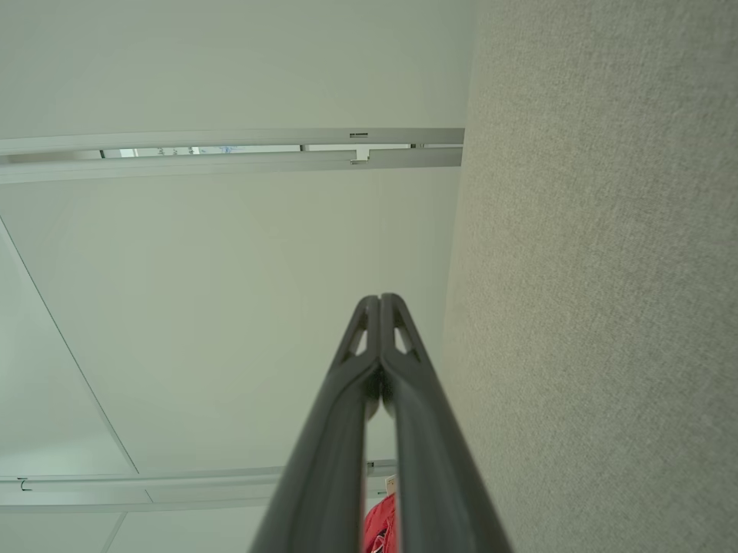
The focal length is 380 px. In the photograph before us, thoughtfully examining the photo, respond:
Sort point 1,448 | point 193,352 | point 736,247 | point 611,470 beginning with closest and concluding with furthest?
point 736,247 → point 611,470 → point 193,352 → point 1,448

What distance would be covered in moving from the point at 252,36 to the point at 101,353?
784 millimetres

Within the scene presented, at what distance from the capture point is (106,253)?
78.3cm

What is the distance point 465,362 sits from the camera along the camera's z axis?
44.5 centimetres

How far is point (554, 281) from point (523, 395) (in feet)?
0.341

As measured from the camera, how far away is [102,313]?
33.22 inches

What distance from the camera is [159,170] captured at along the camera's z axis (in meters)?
0.718

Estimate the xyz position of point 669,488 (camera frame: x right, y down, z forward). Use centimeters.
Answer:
(13.8, 9.8, 17.0)

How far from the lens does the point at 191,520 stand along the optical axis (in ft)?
3.609

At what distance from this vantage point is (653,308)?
0.556 ft

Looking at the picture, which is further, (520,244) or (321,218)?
(321,218)

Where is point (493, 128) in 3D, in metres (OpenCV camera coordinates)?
(0.111, -0.131, 0.335)

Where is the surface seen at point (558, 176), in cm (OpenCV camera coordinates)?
(11.7, -6.2, 23.3)

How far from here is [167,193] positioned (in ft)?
2.443

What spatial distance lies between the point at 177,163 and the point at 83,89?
0.199m

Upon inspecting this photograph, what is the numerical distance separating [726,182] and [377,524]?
0.622 m

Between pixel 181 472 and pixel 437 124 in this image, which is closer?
pixel 437 124

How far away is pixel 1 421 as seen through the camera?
96.3 centimetres

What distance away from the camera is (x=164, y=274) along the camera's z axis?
0.820 meters

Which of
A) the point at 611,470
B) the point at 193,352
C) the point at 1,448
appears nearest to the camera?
the point at 611,470

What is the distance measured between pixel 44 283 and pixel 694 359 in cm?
105.7

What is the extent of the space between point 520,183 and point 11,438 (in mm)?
1401

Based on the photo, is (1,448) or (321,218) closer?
(321,218)
